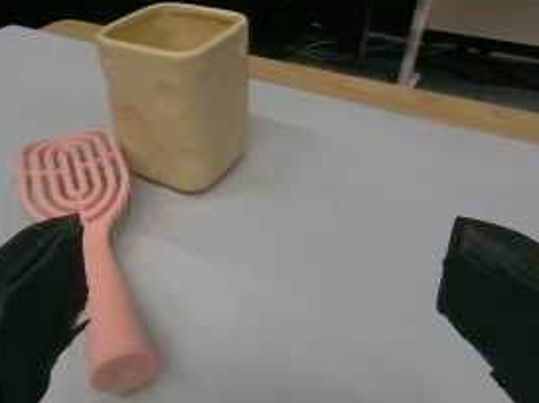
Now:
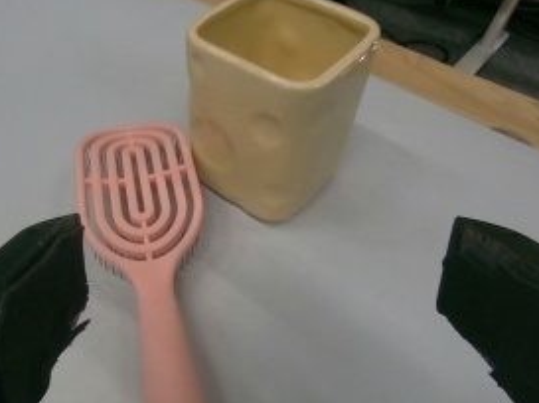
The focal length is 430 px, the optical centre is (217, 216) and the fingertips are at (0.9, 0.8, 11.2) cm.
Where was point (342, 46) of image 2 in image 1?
[218, 32]
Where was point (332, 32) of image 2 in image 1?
[213, 28]
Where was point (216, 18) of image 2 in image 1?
[121, 27]
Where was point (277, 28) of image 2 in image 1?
[175, 37]
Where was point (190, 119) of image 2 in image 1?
[114, 121]
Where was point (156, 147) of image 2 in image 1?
[88, 144]
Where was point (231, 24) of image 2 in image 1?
[136, 34]
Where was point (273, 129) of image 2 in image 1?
[173, 97]
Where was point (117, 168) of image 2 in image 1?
[54, 163]
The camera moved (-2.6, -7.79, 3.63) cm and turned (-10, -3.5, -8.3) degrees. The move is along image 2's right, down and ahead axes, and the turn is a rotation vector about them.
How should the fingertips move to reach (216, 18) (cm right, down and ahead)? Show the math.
In image 1: (121, 27)
Lens distortion: small
Without the rotation = (121, 27) rotated by (10, 3.5, 8.3) degrees = (176, -80)
Shift in y = -80 - 18 = -98 px
Pixels from centre = -80 - 216 = -296 px
Depth = (focal length * move down - pixels from centre * move ahead) / shift = (430 * (-7.79) - (-296) * 3.63) / (-98) = (-3349.7 - (-1074.48)) / (-98) = -2275.22 / (-98) = 23.2 cm
Right of the camera = (x - centre x) * depth / focal length = (216 - 217) * 23.2 / 430 = -0.1 cm
Down from the camera = (y - centre y) * depth / focal length = (18 - 216) * 23.2 / 430 = -10.7 cm
From the fingertips = (right, down, depth) - fingertips = (-0.1, -10.7, 23.2) - (0.9, 0.8, 11.2) = (-1.0, -11.5, 12.0) cm
If I closed now, would that point be between the fingertips? no
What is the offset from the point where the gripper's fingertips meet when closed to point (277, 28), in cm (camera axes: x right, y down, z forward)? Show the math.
In image 1: (175, 37)
Lens distortion: small
Without the rotation = (175, 37) rotated by (10, 3.5, 8.3) degrees = (233, -61)
Shift in y = -61 - 28 = -89 px
Pixels from centre = -61 - 216 = -277 px
Depth = (focal length * move down - pixels from centre * move ahead) / shift = (430 * (-7.79) - (-277) * 3.63) / (-89) = (-3349.7 - (-1005.51)) / (-89) = -2344.19 / (-89) = 26.3 cm
Right of the camera = (x - centre x) * depth / focal length = (277 - 217) * 26.3 / 430 = 3.7 cm
Down from the camera = (y - centre y) * depth / focal length = (28 - 216) * 26.3 / 430 = -11.5 cm
From the fingertips = (right, down, depth) - fingertips = (3.7, -11.5, 26.3) - (0.9, 0.8, 11.2) = (2.8, -12.3, 15.1) cm
If I closed now, would that point be between the fingertips? no
